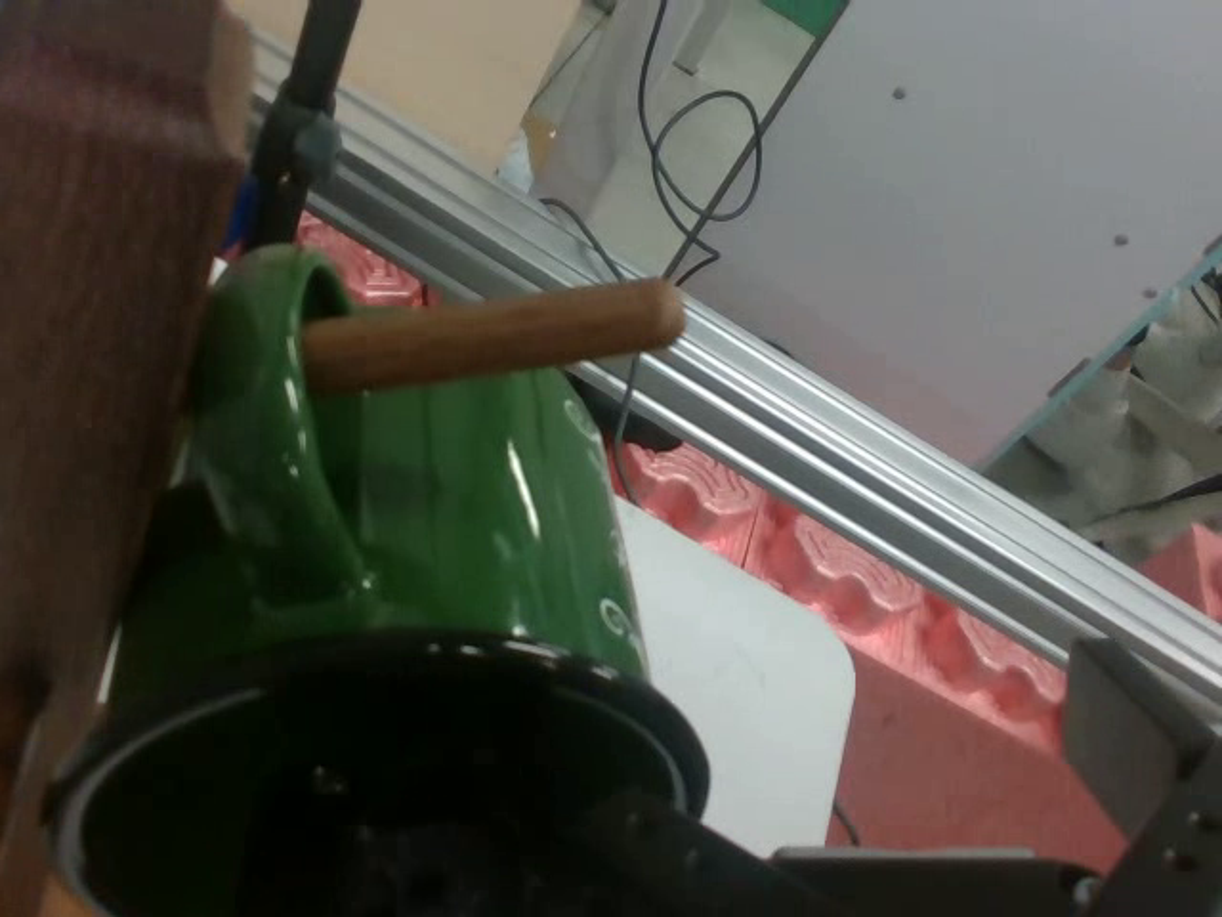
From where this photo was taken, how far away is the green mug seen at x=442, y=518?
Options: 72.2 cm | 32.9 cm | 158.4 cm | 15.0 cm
15.0 cm

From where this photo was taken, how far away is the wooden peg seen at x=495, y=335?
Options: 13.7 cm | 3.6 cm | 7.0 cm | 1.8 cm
13.7 cm

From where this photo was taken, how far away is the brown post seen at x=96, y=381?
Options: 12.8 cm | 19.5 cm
12.8 cm

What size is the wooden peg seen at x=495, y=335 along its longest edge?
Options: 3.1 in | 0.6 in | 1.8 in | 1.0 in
1.8 in

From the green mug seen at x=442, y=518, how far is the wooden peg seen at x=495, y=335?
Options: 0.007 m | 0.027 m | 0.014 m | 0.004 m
0.027 m

